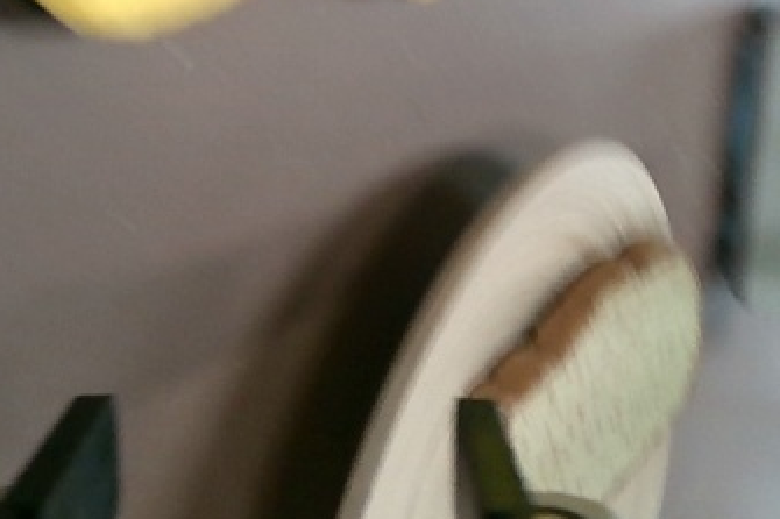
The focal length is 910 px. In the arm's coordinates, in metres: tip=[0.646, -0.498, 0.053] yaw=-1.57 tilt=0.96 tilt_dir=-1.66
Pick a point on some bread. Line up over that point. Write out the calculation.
Bread: pixel (590, 392)
Where the gripper would land: (78, 396)
Gap right in the picture ~ 0.187 m
Gap up in the picture ~ -0.061 m
Picture right, in the arm's axes = (cos(yaw), sin(yaw)) = (cos(-1.57), sin(-1.57)) = (0.001, -1.000)
Picture up, in the arm's axes = (-sin(yaw), cos(yaw)) = (1.000, 0.001)
Move = gap right * picture right + gap up * picture up = 0.187 * (0.001, -1.000) + (-0.061) * (1.000, 0.001) = (-0.061, -0.187) m
Goal = tip + move = (0.646, -0.498) + (-0.061, -0.187) = (0.585, -0.685) m
Length of the move = sqrt((-0.061)**2 + (-0.187)**2) = 0.197 m
Lined up already (within 0.02 m)? 0.197 >= 0.02, so no
